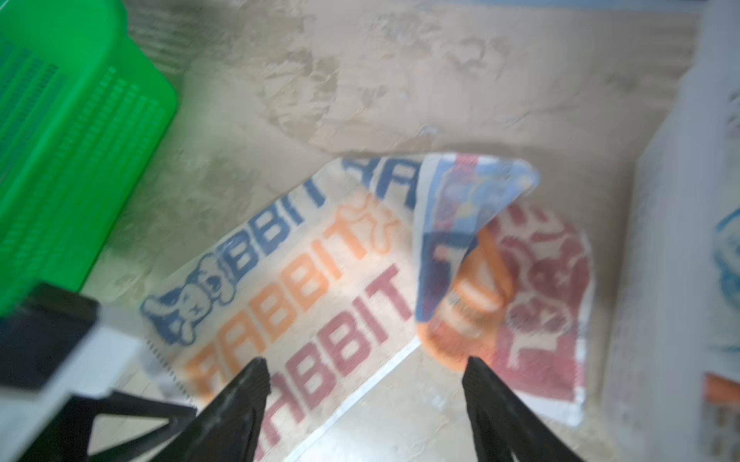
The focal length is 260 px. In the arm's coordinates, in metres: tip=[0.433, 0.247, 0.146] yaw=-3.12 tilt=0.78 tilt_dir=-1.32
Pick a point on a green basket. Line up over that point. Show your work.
Green basket: at (88, 101)
Where the gripper would land: (398, 338)
Error right in the picture ≈ -0.270 m
Error up in the picture ≈ 0.198 m
Picture right, in the arm's axes = (cos(yaw), sin(yaw)) = (cos(-3.12), sin(-3.12)) = (-1.000, -0.022)
Picture up, in the arm's axes = (-sin(yaw), cos(yaw)) = (0.022, -1.000)
Move = error right · picture right + error up · picture up = -0.270 · (-1.000, -0.022) + 0.198 · (0.022, -1.000) = (0.274, -0.192) m
New position = tip + move = (0.433, 0.247) + (0.274, -0.192) = (0.707, 0.055) m
Length of the move = √(0.274² + (-0.192)²) = 0.335 m
Lined up before the move (within 0.02 m)? 0.335 ≥ 0.02, so no
